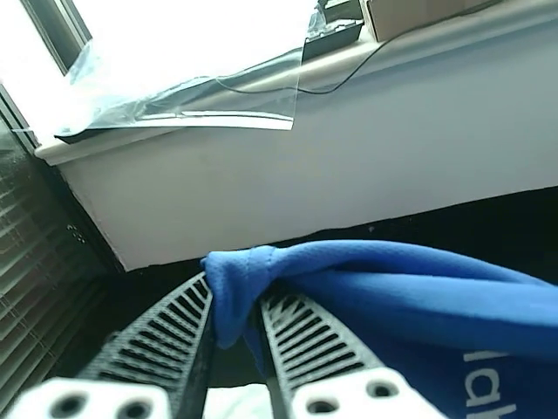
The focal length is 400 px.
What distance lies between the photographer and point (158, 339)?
0.308 ft

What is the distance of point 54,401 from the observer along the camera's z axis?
0.230ft

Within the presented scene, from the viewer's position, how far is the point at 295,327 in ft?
0.327

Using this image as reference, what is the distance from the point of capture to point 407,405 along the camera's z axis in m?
0.072

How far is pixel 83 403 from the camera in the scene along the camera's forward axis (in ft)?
0.232

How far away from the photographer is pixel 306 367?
0.087m

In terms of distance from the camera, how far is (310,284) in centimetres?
12.4

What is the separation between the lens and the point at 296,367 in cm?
8.7

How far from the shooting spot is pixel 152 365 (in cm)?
8.7
